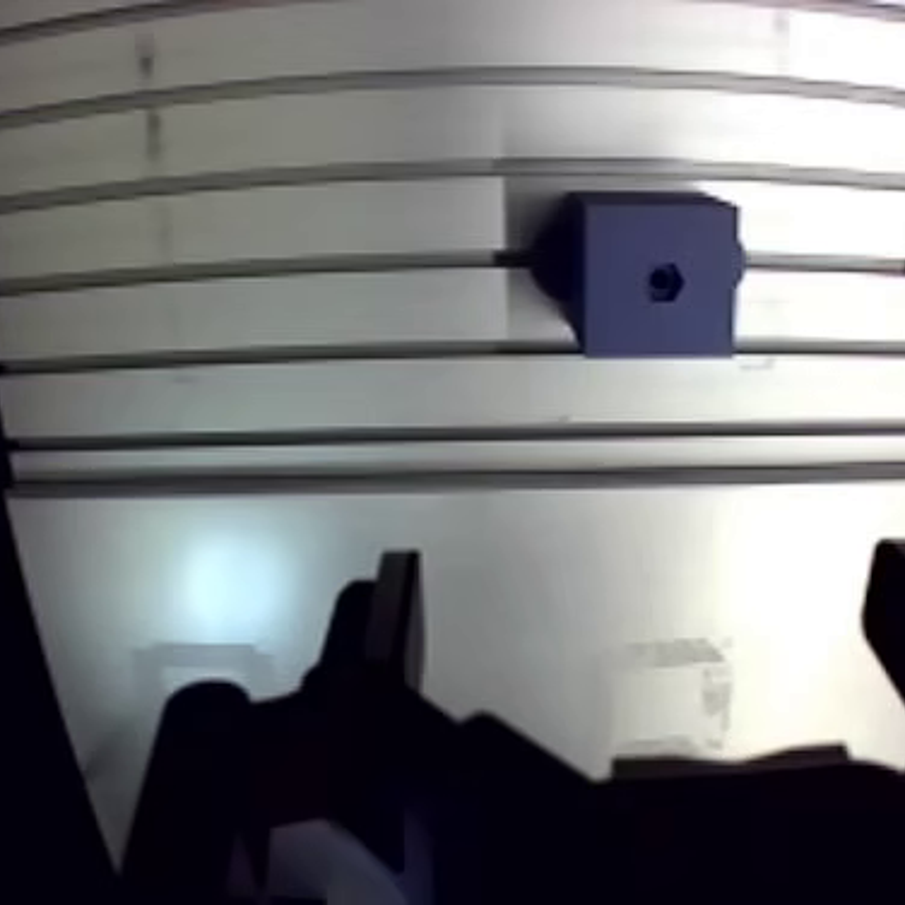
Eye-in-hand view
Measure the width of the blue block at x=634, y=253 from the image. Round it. The blue block at x=634, y=253: about 0.08 m.
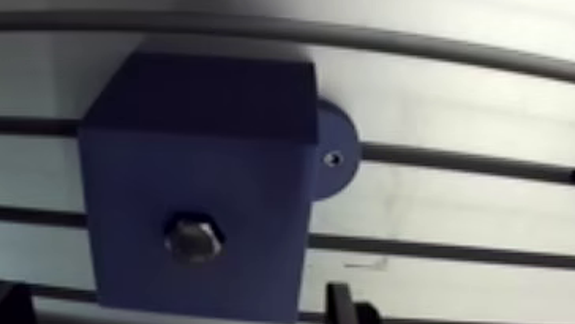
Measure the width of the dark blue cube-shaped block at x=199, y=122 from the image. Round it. The dark blue cube-shaped block at x=199, y=122: about 0.07 m.
